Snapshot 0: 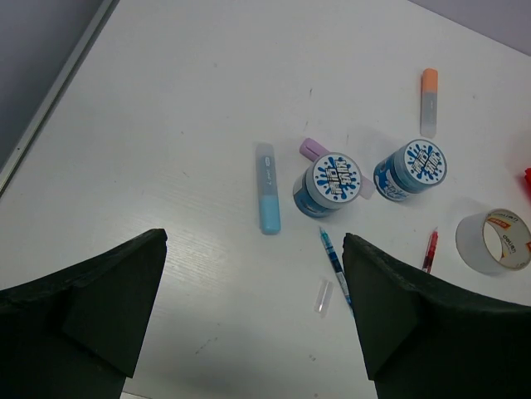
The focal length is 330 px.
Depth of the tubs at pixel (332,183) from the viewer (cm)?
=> Measured from the camera, the tubs at pixel (332,183) is 36.9 cm away.
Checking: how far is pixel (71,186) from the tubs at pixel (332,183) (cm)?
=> The segment joining pixel (71,186) and the tubs at pixel (332,183) has a length of 30.0 cm.
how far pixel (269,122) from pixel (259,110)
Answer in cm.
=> The segment joining pixel (269,122) and pixel (259,110) has a length of 2.2 cm.
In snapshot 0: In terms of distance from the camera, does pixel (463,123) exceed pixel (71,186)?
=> Yes.
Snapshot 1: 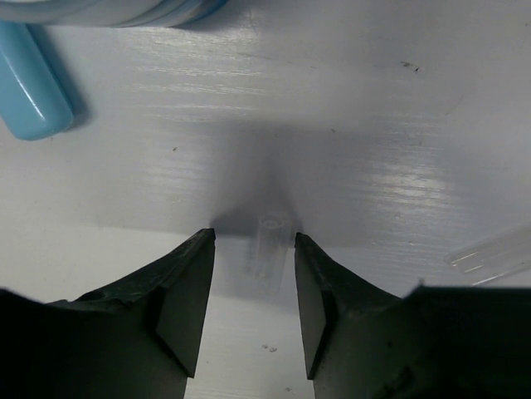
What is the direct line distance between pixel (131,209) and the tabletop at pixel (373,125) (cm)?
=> Going straight from pixel (131,209) to the tabletop at pixel (373,125) covers 11.2 cm.
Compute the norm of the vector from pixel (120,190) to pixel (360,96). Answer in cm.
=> A straight line from pixel (120,190) to pixel (360,96) would be 11.0 cm long.
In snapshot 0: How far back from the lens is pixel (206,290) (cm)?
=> Pixel (206,290) lies at roughly 37.6 cm from the camera.
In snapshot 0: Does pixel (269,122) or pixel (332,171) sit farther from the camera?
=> Of the two, pixel (269,122) and pixel (332,171), the farther is pixel (269,122).
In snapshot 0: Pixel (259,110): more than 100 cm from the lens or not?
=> No.
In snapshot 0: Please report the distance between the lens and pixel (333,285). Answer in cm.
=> From the lens, pixel (333,285) is about 41.0 cm away.
